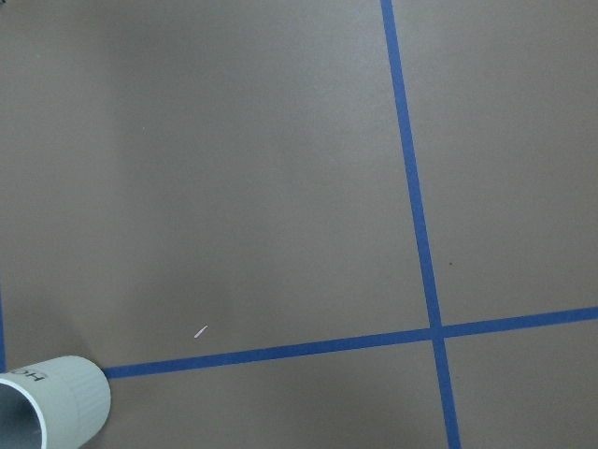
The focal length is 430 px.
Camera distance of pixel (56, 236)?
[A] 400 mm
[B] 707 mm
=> A
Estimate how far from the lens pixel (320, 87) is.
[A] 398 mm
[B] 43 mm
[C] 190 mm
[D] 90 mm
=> A
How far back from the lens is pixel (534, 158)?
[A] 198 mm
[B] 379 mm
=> B
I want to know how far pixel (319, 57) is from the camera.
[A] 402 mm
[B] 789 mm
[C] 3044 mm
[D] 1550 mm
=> A
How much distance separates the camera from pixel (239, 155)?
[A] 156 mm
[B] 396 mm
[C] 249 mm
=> B
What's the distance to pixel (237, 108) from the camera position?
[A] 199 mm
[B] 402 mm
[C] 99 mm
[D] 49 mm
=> B
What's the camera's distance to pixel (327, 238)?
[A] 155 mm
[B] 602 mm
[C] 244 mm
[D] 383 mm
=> D
